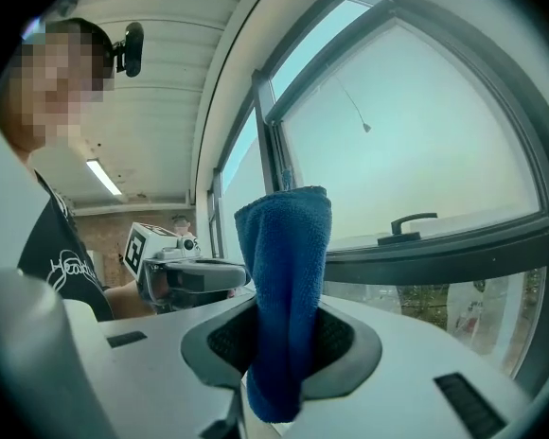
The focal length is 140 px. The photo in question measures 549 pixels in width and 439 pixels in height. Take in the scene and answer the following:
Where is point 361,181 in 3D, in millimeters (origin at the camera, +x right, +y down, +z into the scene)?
(282, -128, 415)

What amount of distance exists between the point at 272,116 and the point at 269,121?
3.3cm

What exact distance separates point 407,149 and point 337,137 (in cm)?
26.1

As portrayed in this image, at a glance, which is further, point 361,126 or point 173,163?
point 173,163

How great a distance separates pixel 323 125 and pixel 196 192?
3.145 m

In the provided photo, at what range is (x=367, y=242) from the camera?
15.74 inches

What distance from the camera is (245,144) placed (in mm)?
1300

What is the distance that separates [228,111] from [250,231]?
1783mm

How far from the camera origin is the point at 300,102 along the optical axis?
61.2 centimetres

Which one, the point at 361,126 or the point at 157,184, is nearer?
the point at 361,126

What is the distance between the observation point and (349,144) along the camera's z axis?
433mm

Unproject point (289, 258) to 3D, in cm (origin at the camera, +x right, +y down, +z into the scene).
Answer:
(0.8, 2.2, 7.7)

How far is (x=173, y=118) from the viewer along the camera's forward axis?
1.497 meters

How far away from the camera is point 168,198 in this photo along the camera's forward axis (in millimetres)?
3360

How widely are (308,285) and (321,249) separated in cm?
2.1

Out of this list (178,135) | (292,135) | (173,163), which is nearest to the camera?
(292,135)

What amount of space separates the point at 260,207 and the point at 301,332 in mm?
79

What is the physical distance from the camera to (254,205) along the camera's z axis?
0.097 metres

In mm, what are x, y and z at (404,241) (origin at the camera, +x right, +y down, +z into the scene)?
(338, 56, 286)

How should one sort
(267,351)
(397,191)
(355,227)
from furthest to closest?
(355,227)
(397,191)
(267,351)

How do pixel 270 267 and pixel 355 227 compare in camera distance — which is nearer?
pixel 270 267

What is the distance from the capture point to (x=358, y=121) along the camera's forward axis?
39.0 centimetres

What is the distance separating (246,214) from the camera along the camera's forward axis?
101 mm
